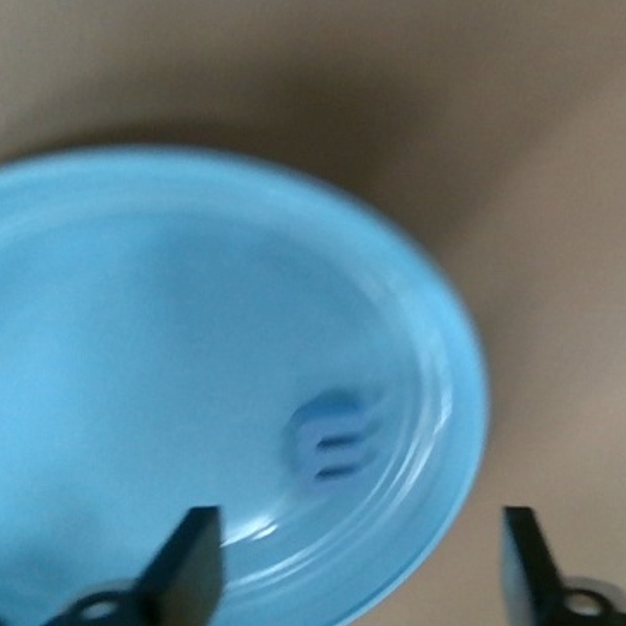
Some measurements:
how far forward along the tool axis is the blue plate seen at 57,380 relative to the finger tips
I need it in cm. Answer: 3.0
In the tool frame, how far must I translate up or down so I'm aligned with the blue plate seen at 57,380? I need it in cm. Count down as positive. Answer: -3.2
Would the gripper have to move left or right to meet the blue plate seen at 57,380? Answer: left
